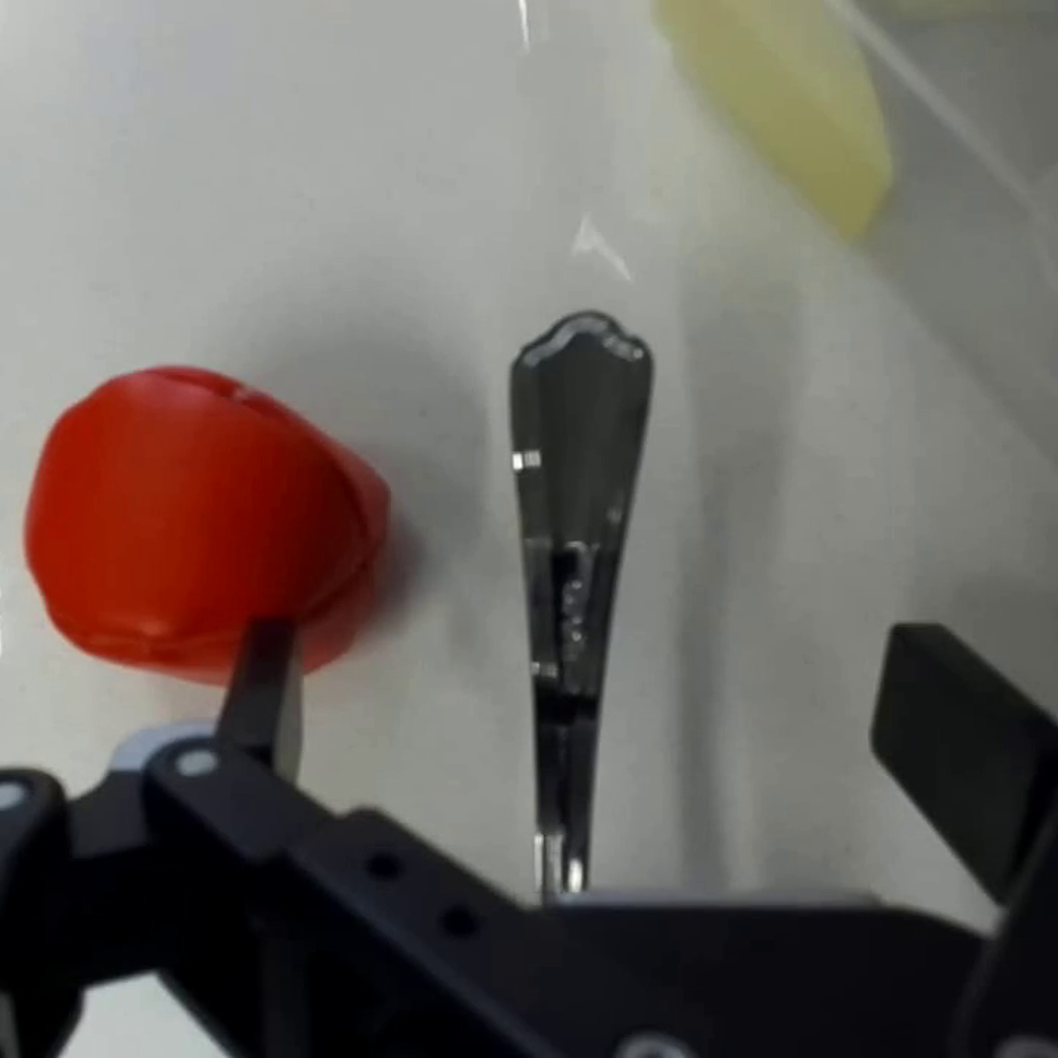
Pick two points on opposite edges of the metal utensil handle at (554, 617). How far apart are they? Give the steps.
True size ~ 7.2 cm
Edges: (535, 793), (589, 311)
Size in pixels = sqrt((589 - 535)**2 + (793 - 311)**2) = 485 px
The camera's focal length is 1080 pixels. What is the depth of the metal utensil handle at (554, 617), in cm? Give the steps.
Depth = focal length * true size / size in pixels = 1080 * 7.2 / 485 = 16.0 cm
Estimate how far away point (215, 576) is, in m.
0.165
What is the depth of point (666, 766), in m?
0.193
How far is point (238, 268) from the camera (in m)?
0.223
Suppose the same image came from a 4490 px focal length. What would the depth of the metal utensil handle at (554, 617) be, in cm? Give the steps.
Depth = focal length * true size / size in pixels = 4490 * 7.2 / 485 = 66.7 cm
